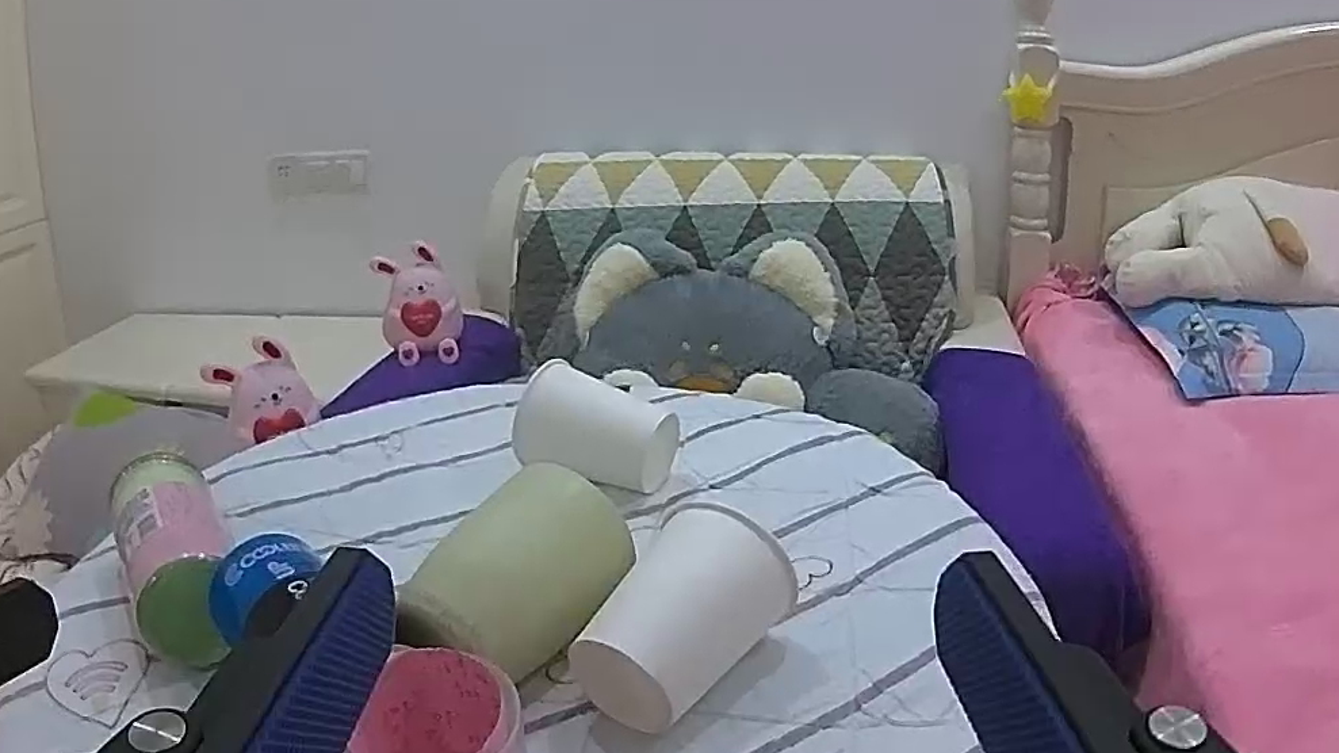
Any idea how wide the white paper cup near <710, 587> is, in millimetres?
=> 58 millimetres
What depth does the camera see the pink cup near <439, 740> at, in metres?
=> 0.281 metres
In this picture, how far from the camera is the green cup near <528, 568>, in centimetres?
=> 34.7 centimetres
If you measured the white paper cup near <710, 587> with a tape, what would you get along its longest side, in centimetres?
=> 10.3 centimetres
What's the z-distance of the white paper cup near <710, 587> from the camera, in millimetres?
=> 330 millimetres
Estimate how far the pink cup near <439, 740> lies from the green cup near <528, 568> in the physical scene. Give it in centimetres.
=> 8.8 centimetres
